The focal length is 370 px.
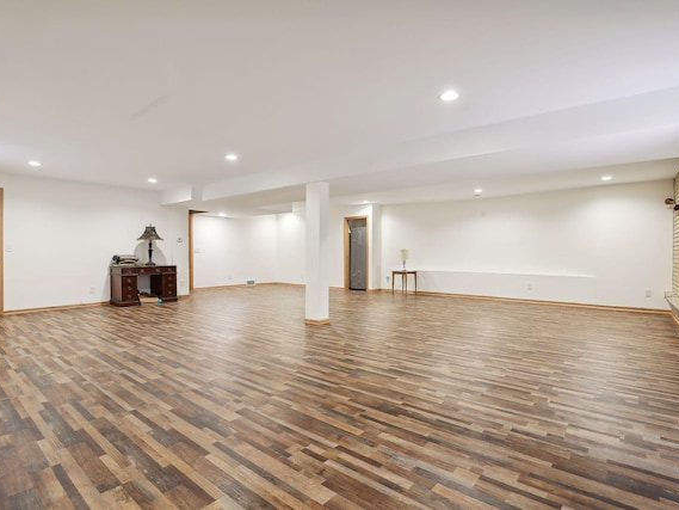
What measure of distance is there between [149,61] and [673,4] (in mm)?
3319

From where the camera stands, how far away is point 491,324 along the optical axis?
590 centimetres

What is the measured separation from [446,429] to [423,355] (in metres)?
1.70

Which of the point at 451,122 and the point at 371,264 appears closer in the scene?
the point at 451,122

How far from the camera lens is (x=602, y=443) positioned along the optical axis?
88.5 inches

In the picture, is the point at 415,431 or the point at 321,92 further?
the point at 321,92

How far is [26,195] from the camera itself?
688 cm

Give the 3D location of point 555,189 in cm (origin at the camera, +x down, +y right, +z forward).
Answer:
(-142, 465, 805)

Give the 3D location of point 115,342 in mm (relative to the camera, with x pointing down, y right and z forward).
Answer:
(1110, -2863, 4596)

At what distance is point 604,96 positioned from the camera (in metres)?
3.37

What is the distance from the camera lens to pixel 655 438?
2316mm

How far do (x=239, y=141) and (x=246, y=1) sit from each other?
280cm

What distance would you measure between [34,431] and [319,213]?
4.24 metres

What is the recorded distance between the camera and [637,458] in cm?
209

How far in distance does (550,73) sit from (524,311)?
5343 millimetres

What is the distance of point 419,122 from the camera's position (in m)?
4.01

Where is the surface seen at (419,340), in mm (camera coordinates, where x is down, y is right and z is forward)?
(1103, 1022, 4742)

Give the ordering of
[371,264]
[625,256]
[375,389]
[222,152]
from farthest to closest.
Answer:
[371,264], [625,256], [222,152], [375,389]

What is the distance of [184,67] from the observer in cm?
278

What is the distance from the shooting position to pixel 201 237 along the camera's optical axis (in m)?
11.1

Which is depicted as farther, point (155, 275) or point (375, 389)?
point (155, 275)

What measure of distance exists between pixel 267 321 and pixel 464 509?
470 centimetres

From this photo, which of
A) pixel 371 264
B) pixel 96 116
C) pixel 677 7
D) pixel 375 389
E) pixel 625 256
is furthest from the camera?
pixel 371 264
